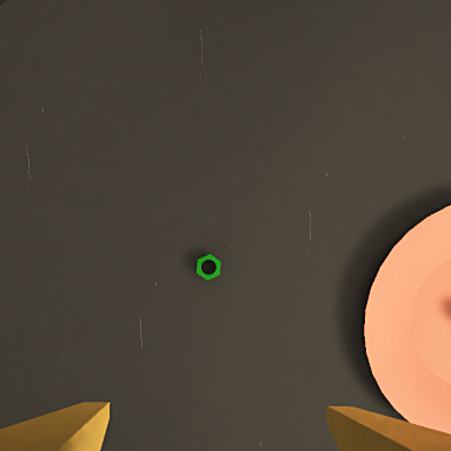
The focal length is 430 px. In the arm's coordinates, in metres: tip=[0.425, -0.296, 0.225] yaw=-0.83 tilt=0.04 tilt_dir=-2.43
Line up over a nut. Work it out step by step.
Nut: at (209, 274)
Where the gripper would land: (198, 285)
Gap right in the image: about 0.009 m
Gap up in the image: about 0.011 m
Image right, in the arm's axes = (cos(yaw), sin(yaw)) = (cos(-0.83), sin(-0.83)) = (0.675, -0.738)
Image up, in the arm's axes = (-sin(yaw), cos(yaw)) = (0.738, 0.675)
Move = gap right * image right + gap up * image up = 0.009 * (0.675, -0.738) + 0.011 * (0.738, 0.675) = (0.014, 0.001) m
New position = tip + move = (0.425, -0.296) + (0.014, 0.001) = (0.439, -0.295) m
Length of the move = sqrt(0.014^2 + 0.001^2) = 0.014 m
Already lined up (within 0.02 m)? 0.014 < 0.02, so yes
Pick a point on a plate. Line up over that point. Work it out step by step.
Plate: at (429, 329)
Where the gripper would land: (198, 285)
Gap right in the image: about 0.198 m
Gap up in the image: about -0.032 m
Image right, in the arm's axes = (cos(yaw), sin(yaw)) = (cos(-0.83), sin(-0.83)) = (0.675, -0.738)
Image up, in the arm's axes = (-sin(yaw), cos(yaw)) = (0.738, 0.675)
Move = gap right * image right + gap up * image up = 0.198 * (0.675, -0.738) + (-0.032) * (0.738, 0.675) = (0.110, -0.168) m
New position = tip + move = (0.425, -0.296) + (0.110, -0.168) = (0.535, -0.464) m
Length of the move = sqrt(0.110^2 + (-0.168)^2) = 0.201 m
Already lined up (within 0.02 m)? 0.201 >= 0.02, so no
